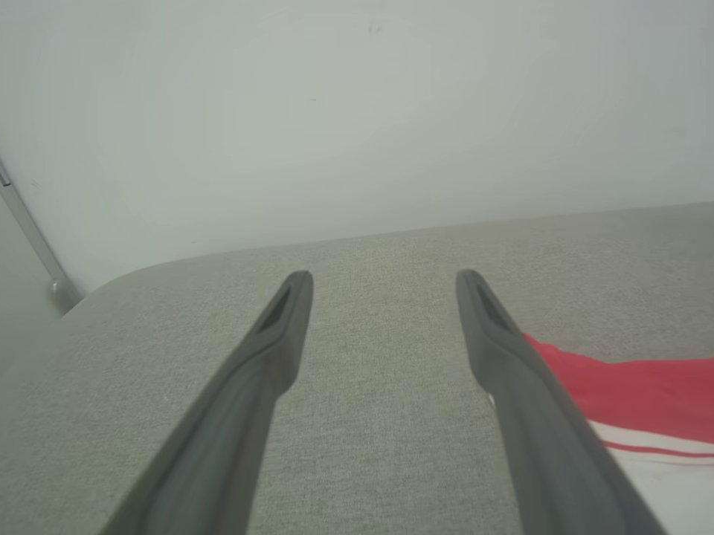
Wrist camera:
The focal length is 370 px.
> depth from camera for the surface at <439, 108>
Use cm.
57.8
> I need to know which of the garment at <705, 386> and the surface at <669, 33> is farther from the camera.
surface at <669, 33>
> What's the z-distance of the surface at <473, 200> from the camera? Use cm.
65.4
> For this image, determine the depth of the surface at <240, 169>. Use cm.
64.6
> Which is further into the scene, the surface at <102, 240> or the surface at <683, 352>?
surface at <102, 240>
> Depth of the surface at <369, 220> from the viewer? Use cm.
68.2
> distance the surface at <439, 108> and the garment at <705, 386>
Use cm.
51.0
